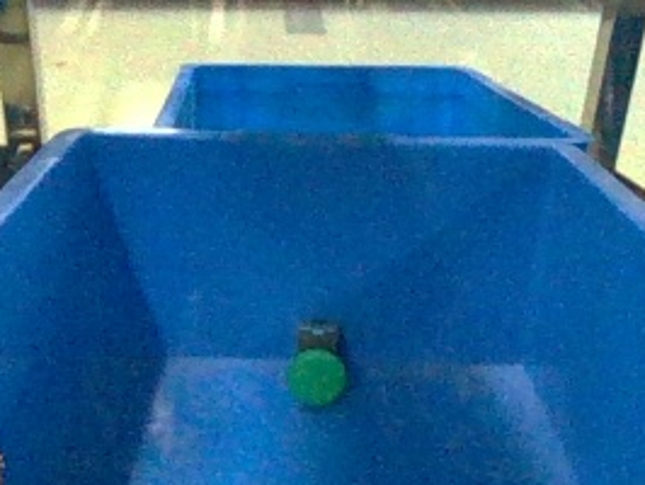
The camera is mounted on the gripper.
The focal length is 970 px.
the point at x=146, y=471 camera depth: 567 millimeters
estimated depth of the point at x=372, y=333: 700 millimeters
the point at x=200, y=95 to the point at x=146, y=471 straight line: 576 millimeters
